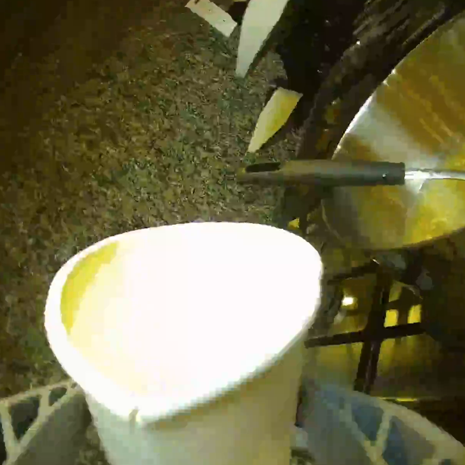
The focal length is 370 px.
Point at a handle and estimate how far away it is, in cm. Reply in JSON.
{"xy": [301, 171], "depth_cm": 27.5}
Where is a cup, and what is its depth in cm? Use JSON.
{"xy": [233, 299], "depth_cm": 12.1}
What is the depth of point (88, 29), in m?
0.607
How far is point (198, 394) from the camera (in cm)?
6.8
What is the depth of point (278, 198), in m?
0.679
